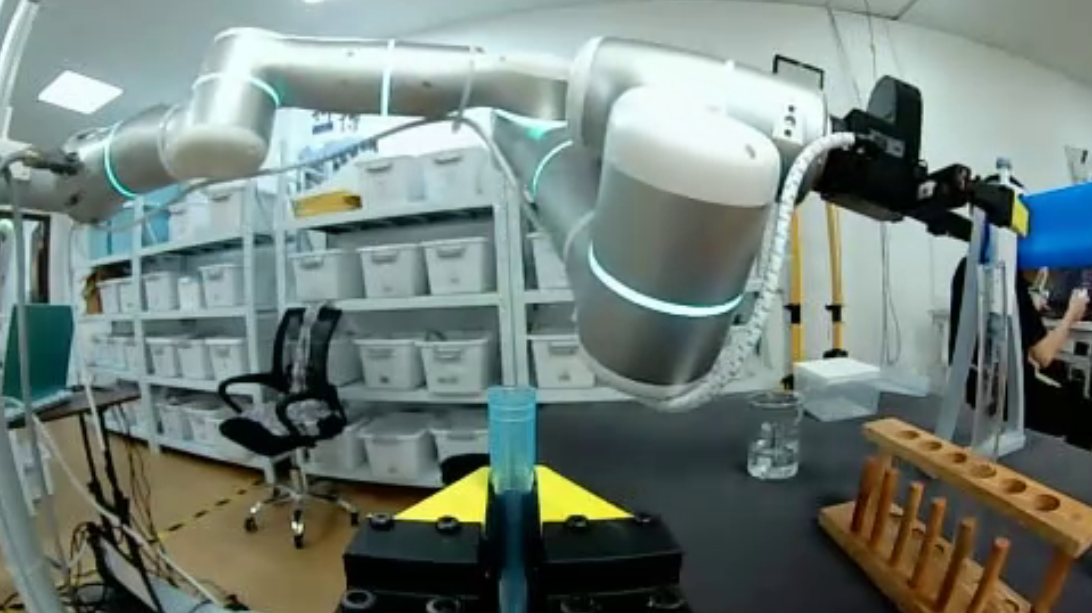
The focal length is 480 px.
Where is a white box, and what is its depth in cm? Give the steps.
Pixel: (457, 265)
Edges: (427, 265), (493, 265)
Size in pixels = 493 - 427 = 66 px
Physical size ≈ 29.0 cm
Distance = focal length * physical size / size in pixels = 480 * 29.0 / 66 = 210.9 cm
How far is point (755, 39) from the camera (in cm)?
225.1
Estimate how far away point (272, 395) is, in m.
2.250
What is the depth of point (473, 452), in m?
2.076
